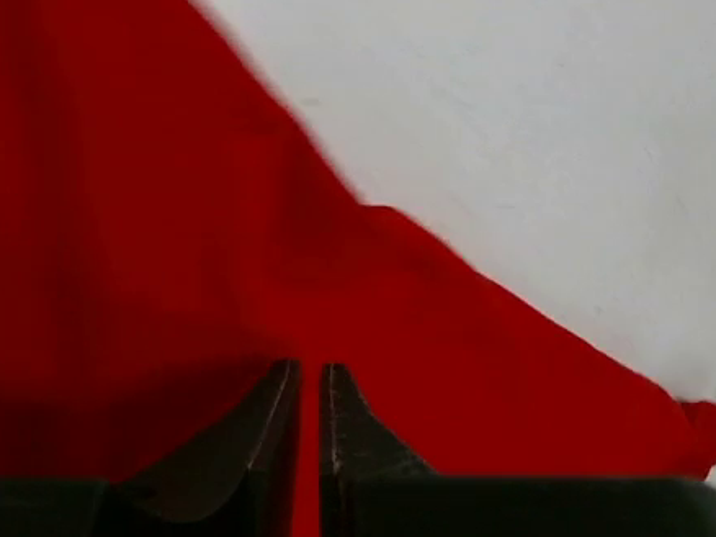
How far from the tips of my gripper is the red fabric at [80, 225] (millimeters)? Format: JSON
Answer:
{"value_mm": 60}
